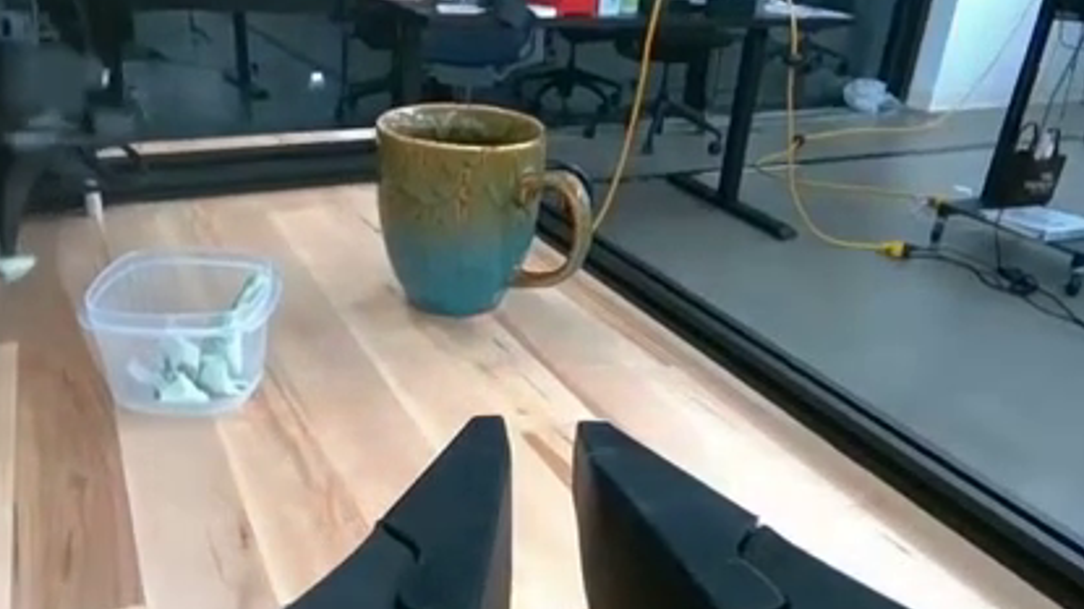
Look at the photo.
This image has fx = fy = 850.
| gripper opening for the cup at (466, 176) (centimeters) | 12 |
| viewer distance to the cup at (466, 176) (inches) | 18 |
